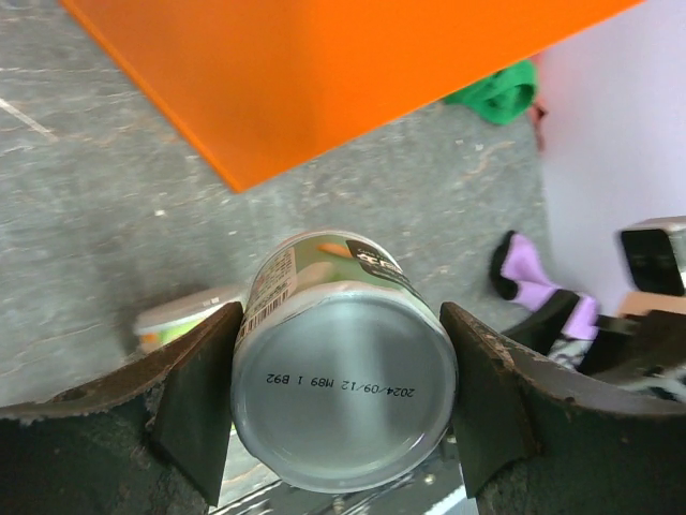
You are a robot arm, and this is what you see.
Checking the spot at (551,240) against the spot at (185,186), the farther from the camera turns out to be the spot at (551,240).
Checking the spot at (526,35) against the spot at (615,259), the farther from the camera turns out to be the spot at (615,259).
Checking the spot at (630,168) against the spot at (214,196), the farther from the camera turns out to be the spot at (630,168).
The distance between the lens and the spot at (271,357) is 0.105m.
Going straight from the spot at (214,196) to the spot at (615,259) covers 0.667m.
